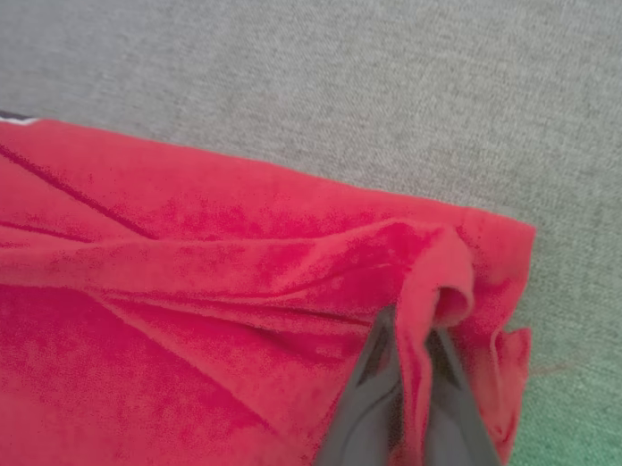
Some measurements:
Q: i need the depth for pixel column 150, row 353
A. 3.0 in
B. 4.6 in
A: B.
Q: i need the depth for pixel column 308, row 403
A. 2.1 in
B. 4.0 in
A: B.
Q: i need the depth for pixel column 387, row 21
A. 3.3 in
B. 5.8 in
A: B.
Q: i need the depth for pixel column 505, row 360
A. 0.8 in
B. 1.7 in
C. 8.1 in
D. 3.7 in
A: D.
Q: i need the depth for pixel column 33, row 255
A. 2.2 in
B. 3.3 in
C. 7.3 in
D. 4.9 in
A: D.
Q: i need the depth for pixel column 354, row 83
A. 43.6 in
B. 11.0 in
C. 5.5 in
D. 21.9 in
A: C.
